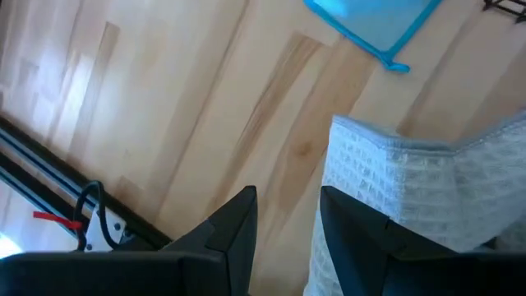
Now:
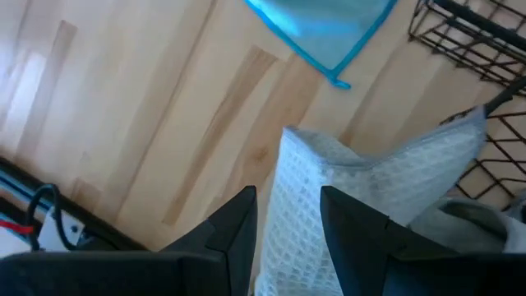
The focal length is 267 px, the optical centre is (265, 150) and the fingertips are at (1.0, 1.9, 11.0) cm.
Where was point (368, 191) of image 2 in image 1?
[455, 183]
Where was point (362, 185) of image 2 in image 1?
[448, 175]
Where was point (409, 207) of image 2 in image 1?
[508, 208]
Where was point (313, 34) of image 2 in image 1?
[364, 12]
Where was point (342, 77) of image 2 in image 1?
[399, 59]
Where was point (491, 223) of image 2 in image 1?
out of view
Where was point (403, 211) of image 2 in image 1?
[499, 213]
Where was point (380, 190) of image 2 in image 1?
[468, 183]
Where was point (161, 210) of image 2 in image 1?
[200, 209]
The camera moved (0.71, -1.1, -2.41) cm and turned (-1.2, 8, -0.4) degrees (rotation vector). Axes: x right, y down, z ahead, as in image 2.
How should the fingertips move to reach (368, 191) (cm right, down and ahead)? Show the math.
In image 1: (455, 183)
Lens distortion: small
Without the rotation = (455, 183) rotated by (1.2, -8, 0.4) degrees = (403, 176)
Disparity in x = 403 − 368 = 35 px
Pixels from centre = 403 − 265 = 138 px
Depth = (focal length × move right − pixels from centre × move ahead) ÷ disparity = (267 × 0.71 − 138 × (-2.41)) ÷ 35 = (189.57 − (-332.58)) ÷ 35 = 522.15 ÷ 35 = 14.9 cm
Right of the camera = (x − centre x) × depth ÷ focal length = (368 − 265) × 14.9 ÷ 267 = 5.7 cm
Down from the camera = (y − centre y) × depth ÷ focal length = (191 − 150) × 14.9 ÷ 267 = 2.3 cm
Offset = (right, down, depth) − fingertips = (5.7, 2.3, 14.9) − (1.0, 1.9, 11.0) = (4.7, 0.4, 3.9) cm
Would the fingertips close on that exact spot? no
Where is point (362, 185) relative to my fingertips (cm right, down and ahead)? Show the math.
In image 1: (448, 175)
Lens distortion: small
Without the rotation = (448, 175) rotated by (1.2, -8, 0.4) degrees = (397, 169)
Disparity in x = 397 − 362 = 35 px
Pixels from centre = 397 − 265 = 132 px
Depth = (focal length × move right − pixels from centre × move ahead) ÷ disparity = (267 × 0.71 − 132 × (-2.41)) ÷ 35 = (189.57 − (-318.12)) ÷ 35 = 507.69 ÷ 35 = 14.5 cm
Right of the camera = (x − centre x) × depth ÷ focal length = (362 − 265) × 14.5 ÷ 267 = 5.3 cm
Down from the camera = (y − centre y) × depth ÷ focal length = (185 − 150) × 14.5 ÷ 267 = 1.9 cm
Offset = (right, down, depth) − fingertips = (5.3, 1.9, 14.5) − (1.0, 1.9, 11.0) = (4.3, 0.0, 3.5) cm
Would the fingertips close on that exact spot? no
